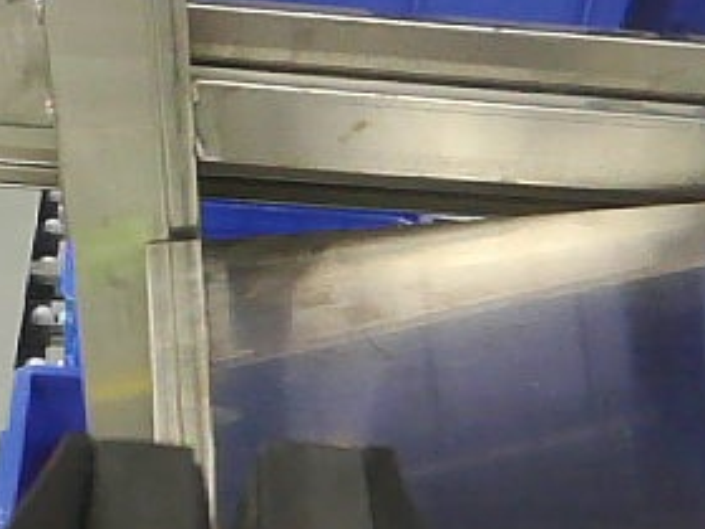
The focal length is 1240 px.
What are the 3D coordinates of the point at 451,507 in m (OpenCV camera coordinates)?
(0.029, 0.071, 0.372)

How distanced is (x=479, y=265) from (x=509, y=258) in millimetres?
18

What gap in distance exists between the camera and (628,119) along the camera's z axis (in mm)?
617

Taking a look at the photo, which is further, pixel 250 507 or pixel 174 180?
pixel 174 180

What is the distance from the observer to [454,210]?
63.0cm

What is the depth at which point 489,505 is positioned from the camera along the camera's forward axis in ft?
1.230

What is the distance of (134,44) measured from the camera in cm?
55.0

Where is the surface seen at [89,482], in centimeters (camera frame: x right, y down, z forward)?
(-2.2, 1.9, 10.5)

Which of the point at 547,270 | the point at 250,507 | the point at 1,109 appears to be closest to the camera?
the point at 250,507

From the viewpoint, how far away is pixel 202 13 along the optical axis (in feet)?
1.966

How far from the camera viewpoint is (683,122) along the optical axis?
0.624 m

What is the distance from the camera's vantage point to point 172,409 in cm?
44.6

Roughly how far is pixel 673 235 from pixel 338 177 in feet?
0.504

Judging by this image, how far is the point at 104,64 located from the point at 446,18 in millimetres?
181

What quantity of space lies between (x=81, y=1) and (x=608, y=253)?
0.255m

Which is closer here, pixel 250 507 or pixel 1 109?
pixel 250 507

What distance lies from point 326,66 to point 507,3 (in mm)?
149

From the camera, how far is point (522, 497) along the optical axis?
379 mm

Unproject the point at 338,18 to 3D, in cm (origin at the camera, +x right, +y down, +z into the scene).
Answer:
(-0.7, -12.0, 61.2)

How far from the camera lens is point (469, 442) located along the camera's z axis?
1.342 feet

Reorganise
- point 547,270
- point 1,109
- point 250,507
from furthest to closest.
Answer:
1. point 1,109
2. point 547,270
3. point 250,507

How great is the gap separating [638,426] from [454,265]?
0.136m

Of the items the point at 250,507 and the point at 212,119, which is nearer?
the point at 250,507
